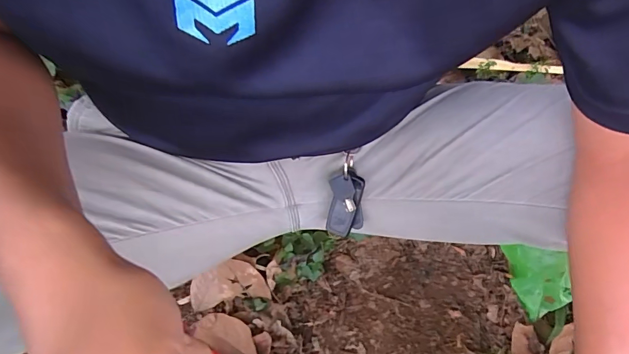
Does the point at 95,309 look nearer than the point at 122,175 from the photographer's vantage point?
Yes

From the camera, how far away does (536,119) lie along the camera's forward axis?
38.0 cm

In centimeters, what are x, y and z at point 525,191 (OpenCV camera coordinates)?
(20.3, 1.4, 37.8)

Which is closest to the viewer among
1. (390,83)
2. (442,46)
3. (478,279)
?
(442,46)

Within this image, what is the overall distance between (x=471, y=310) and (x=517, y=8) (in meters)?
0.51

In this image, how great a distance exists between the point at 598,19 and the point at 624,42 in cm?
2.1

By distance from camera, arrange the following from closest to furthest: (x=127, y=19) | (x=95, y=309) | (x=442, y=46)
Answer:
(x=95, y=309) < (x=127, y=19) < (x=442, y=46)

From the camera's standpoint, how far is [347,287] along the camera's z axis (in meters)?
0.64

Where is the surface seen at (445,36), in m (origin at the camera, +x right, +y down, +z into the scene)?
(0.078, -0.083, 0.241)

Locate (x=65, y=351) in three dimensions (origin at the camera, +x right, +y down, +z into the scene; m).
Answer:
(-0.095, 0.067, 0.163)

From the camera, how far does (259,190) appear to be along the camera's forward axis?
0.43 m

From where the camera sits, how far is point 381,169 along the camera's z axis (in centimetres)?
42.4

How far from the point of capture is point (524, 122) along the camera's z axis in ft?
1.26

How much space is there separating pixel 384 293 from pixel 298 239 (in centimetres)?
16.3

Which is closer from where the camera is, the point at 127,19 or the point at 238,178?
the point at 127,19

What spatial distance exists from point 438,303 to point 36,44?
0.59 metres

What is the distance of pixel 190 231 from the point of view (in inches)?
16.66

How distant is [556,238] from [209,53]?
0.35m

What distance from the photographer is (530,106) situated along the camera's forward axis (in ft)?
1.27

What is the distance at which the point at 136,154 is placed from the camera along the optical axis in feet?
1.32

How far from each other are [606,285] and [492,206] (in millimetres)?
124

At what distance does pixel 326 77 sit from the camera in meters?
0.27
